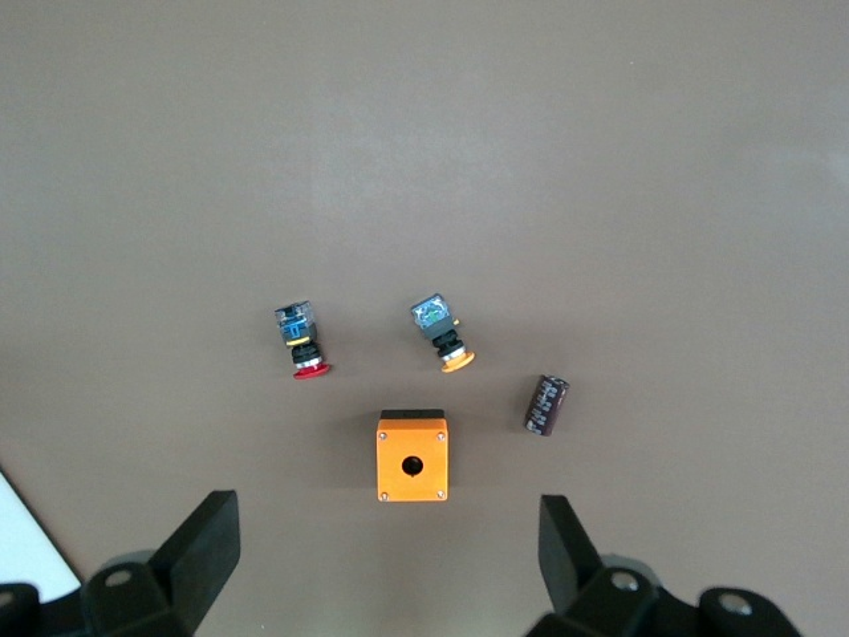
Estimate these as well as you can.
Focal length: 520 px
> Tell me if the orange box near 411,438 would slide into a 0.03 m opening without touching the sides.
No
